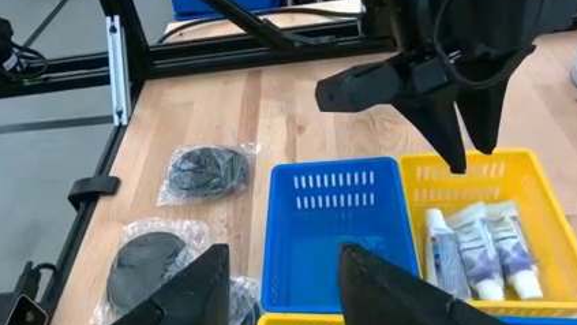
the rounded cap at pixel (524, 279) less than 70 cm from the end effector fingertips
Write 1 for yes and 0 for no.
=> 1
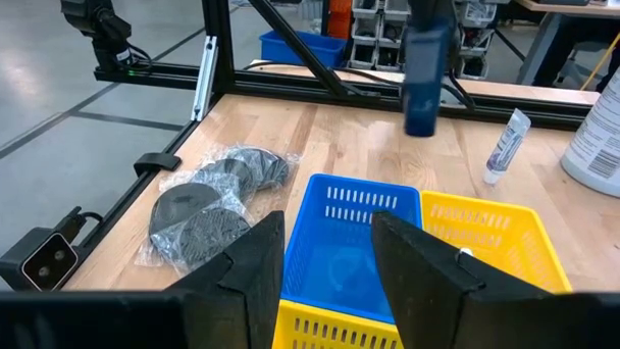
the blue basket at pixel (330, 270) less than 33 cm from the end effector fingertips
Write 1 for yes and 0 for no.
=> 1
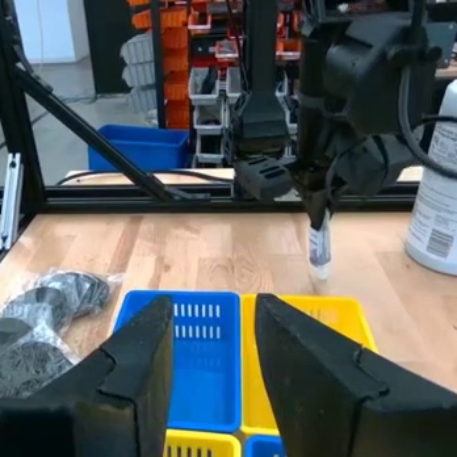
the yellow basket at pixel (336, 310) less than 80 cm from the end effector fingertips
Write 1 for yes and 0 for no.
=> 1
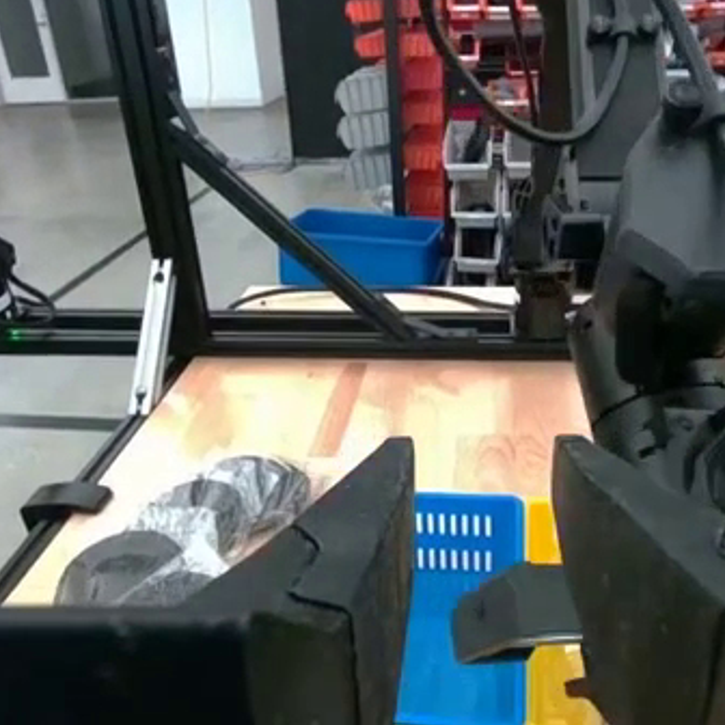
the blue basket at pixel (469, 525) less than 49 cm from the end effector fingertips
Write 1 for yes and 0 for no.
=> 1
